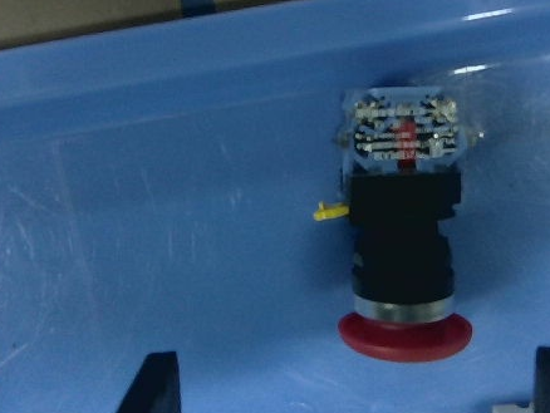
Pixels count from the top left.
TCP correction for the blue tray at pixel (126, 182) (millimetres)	left 71; up 45
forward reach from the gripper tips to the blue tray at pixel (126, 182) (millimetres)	31
